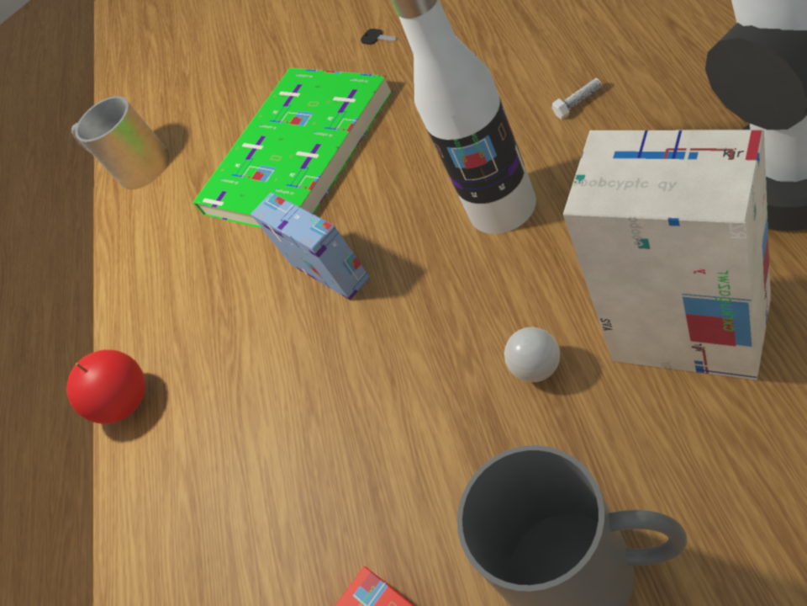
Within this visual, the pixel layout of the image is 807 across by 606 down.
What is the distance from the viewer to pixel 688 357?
1.815 feet

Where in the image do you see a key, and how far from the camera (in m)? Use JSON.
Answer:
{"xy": [375, 37], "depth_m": 0.922}

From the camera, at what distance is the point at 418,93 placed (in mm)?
602

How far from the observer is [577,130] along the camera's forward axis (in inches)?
28.92

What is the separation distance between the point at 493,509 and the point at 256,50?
2.304 ft

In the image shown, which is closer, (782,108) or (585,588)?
(585,588)

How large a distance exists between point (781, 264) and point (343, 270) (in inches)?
13.32

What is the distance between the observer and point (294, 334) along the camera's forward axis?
722mm

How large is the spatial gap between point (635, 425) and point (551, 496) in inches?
3.43

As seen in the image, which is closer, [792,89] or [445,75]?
[792,89]

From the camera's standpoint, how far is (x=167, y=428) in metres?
0.715

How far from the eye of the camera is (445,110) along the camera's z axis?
0.594 m

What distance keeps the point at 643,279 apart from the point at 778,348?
0.433 feet

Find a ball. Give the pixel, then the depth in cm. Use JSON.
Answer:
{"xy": [532, 354], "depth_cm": 58.0}

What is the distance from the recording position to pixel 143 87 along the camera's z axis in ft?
3.453

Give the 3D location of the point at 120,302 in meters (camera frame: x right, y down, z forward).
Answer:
(-0.285, 0.000, 0.832)

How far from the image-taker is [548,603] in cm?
43.9

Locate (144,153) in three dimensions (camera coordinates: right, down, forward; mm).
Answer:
(-285, -164, 907)

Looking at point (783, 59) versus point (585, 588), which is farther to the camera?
point (783, 59)
